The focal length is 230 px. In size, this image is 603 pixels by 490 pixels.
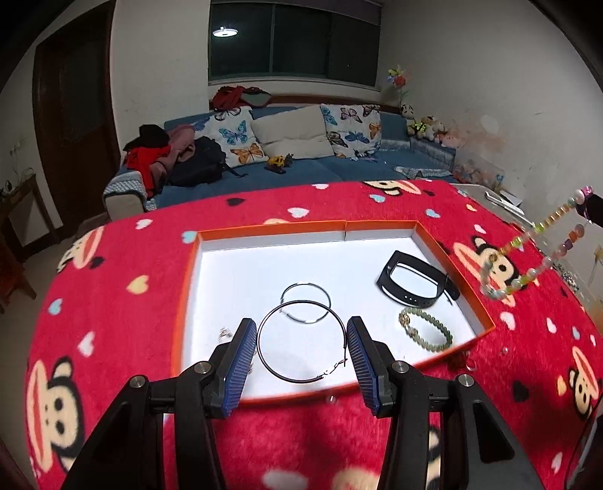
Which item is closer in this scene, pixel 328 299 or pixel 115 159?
pixel 328 299

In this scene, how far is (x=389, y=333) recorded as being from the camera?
205 mm

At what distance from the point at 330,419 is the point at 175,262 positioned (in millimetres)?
246

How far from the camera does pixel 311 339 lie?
0.198 m

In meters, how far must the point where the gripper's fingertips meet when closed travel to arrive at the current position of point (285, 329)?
0.079

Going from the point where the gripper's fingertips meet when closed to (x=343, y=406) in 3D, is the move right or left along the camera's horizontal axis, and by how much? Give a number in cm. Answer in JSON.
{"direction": "right", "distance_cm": 3.3}

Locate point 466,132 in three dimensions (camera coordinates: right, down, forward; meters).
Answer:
(1.477, -1.169, 1.445)

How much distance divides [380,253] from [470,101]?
2.221 m

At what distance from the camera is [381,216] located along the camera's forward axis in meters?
0.362

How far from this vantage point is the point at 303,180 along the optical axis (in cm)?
123.2

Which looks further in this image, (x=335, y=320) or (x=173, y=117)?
(x=173, y=117)

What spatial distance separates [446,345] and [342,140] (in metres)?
1.774

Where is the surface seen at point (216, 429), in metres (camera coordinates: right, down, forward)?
(-0.064, 0.127, 0.133)

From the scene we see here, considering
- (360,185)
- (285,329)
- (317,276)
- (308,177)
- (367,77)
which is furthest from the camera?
(367,77)

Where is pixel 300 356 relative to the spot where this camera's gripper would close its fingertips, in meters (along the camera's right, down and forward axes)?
(-0.001, 0.045, 0.055)

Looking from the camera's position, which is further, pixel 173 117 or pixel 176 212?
pixel 173 117

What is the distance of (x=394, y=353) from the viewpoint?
0.619 feet

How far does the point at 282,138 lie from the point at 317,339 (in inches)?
64.45

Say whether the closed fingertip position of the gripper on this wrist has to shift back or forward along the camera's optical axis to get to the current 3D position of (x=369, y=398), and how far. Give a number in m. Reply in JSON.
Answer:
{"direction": "back", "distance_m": 0.060}

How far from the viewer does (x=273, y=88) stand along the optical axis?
1.809 m

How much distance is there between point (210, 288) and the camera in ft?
0.758

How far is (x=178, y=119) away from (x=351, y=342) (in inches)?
72.72

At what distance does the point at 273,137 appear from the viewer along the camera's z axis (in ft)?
4.890

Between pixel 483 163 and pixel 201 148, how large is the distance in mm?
2117

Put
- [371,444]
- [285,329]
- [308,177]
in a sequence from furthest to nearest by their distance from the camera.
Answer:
1. [308,177]
2. [285,329]
3. [371,444]

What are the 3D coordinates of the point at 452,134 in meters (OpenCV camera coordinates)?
(1.411, -1.189, 1.581)

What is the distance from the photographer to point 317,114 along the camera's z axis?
1.521 metres
